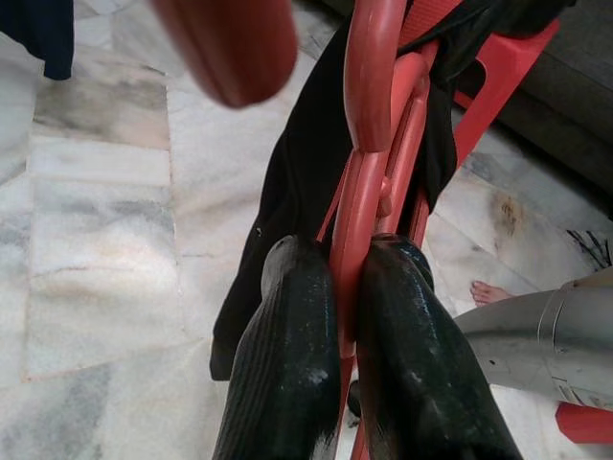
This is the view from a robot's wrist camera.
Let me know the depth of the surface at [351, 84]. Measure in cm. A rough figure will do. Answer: 7 cm or so.
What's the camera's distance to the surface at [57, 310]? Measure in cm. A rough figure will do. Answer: 74 cm.
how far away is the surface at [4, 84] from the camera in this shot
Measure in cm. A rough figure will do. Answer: Estimated at 96 cm.
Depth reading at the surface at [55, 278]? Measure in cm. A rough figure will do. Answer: About 77 cm from the camera.
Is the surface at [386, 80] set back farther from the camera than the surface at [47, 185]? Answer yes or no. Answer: no
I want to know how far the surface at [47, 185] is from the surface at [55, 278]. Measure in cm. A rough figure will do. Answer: Somewhere around 23 cm.
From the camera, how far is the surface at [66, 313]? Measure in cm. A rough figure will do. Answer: 74 cm or so.
